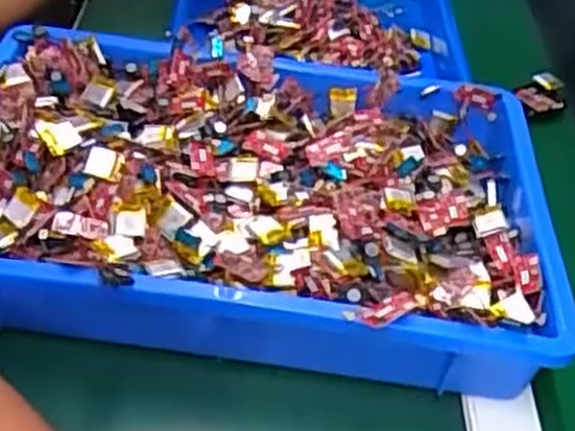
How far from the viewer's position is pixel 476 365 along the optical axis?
1.430ft

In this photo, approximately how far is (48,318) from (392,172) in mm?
235

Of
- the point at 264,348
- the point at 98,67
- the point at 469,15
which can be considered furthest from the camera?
the point at 469,15

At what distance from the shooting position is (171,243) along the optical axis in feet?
1.489

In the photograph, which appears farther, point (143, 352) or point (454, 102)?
point (454, 102)

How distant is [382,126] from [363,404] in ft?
0.652

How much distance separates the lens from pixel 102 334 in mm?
450

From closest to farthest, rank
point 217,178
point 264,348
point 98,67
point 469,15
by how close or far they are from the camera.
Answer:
point 264,348 → point 217,178 → point 98,67 → point 469,15

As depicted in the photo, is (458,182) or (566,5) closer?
(458,182)

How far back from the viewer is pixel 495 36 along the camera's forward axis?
135.2 centimetres

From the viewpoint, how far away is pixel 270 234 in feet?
1.513

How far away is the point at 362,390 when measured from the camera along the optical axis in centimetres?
46.5

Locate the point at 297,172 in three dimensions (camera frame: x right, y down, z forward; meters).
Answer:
(0.006, -0.027, 0.525)

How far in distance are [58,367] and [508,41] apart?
3.553ft

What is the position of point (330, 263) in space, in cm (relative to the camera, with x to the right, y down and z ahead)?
(2.3, 2.6, 44.4)

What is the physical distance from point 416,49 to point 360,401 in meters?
0.363

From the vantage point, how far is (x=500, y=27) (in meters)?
1.353

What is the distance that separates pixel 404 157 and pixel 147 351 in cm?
21.0

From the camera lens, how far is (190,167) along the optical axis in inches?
19.92

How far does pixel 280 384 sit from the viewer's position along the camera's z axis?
465 millimetres

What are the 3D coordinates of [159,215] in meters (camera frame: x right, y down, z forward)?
(-0.073, 0.000, 0.464)

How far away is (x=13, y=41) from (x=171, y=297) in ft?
0.854

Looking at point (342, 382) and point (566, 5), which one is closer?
point (342, 382)
